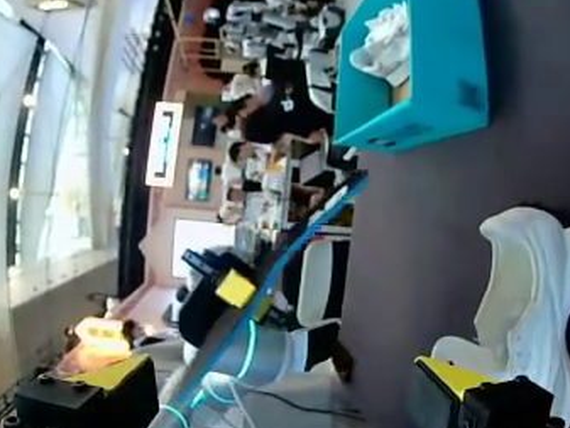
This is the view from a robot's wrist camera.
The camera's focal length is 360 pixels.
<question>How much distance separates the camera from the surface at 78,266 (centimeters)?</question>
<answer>~631 cm.</answer>
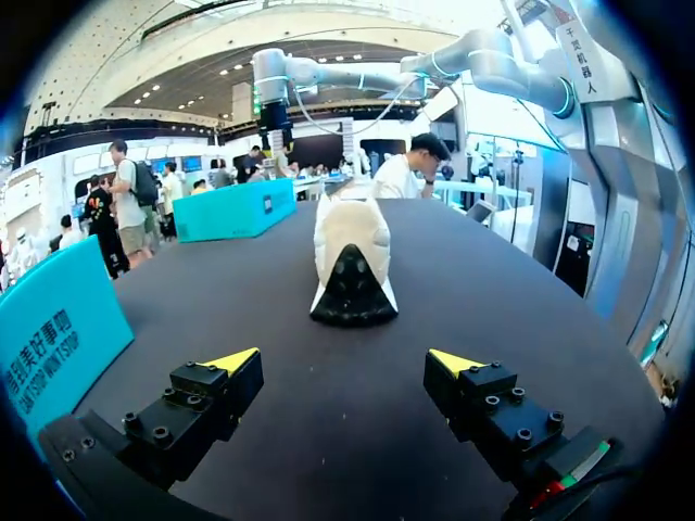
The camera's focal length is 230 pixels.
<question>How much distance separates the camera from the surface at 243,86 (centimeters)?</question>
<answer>~528 cm.</answer>
